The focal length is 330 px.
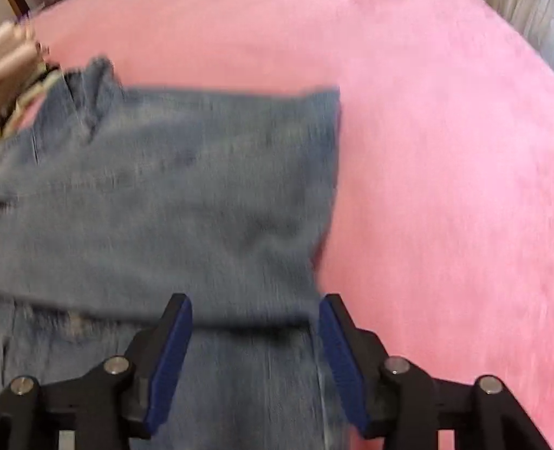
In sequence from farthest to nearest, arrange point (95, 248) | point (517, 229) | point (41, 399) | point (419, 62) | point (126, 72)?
point (126, 72) → point (419, 62) → point (95, 248) → point (517, 229) → point (41, 399)

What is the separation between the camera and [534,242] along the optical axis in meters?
0.188

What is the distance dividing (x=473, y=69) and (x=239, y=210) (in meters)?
0.302

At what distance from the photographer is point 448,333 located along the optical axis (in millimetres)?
172

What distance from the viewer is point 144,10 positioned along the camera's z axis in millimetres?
581

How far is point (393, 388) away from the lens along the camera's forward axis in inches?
2.81

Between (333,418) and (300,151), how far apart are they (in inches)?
7.05

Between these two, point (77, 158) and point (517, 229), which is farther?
point (77, 158)

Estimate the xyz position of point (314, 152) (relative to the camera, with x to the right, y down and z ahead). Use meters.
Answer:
(0.028, -0.053, 0.238)

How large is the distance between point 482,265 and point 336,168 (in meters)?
0.128

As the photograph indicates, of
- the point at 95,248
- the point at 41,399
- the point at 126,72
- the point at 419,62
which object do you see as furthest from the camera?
the point at 126,72

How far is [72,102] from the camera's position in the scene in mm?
379

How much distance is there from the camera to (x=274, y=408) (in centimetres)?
16.3

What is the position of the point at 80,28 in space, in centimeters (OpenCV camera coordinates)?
(-50.3, -51.1, 63.9)

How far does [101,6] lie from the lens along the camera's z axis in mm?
735

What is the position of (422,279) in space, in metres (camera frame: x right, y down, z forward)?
(0.091, 0.034, 0.192)

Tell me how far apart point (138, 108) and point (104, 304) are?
0.744 feet

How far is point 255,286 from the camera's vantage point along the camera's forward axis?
0.638ft

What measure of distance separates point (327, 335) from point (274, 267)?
91 millimetres

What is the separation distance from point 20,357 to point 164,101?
0.969 ft

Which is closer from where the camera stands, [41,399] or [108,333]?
[41,399]

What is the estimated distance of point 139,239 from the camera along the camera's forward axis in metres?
0.236

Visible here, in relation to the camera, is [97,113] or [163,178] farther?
[97,113]
